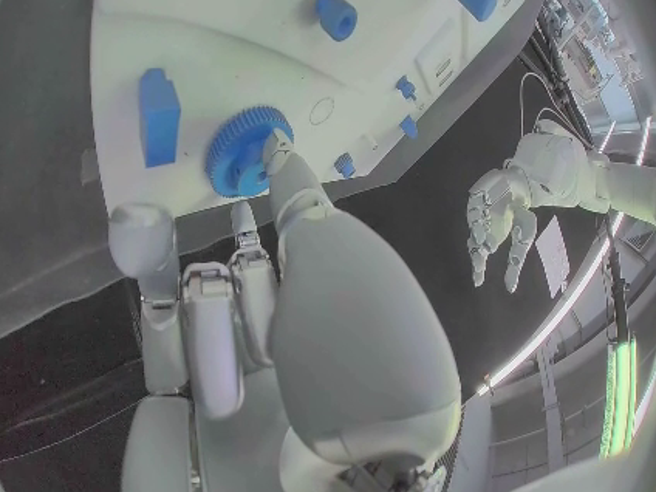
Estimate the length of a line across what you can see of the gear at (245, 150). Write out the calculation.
Actual size ≈ 5.6 cm
Endpoints: (222, 196), (267, 107)
Size in the image = √((267 − 222)² + (196 − 107)²) = 100 px
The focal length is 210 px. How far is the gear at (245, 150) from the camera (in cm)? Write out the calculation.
Depth = focal length × actual size / size in the image = 210 × 5.6 / 100 = 11.8 cm
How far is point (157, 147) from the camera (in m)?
0.06
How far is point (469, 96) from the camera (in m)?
0.39
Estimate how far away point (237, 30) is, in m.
0.06
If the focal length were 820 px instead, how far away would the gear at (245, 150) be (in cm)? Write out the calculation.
Depth = focal length × actual size / size in the image = 820 × 5.6 / 100 = 45.9 cm
